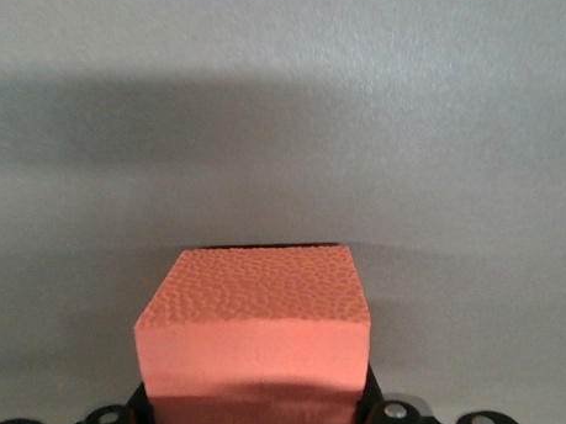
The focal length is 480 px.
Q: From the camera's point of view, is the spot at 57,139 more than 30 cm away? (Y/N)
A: N.
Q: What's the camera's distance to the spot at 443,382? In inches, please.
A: 7.2
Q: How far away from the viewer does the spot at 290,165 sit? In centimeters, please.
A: 16.1
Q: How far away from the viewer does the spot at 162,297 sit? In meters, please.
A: 0.131
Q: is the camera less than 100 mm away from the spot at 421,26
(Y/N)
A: N.
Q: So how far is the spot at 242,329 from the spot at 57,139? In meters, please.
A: 0.092
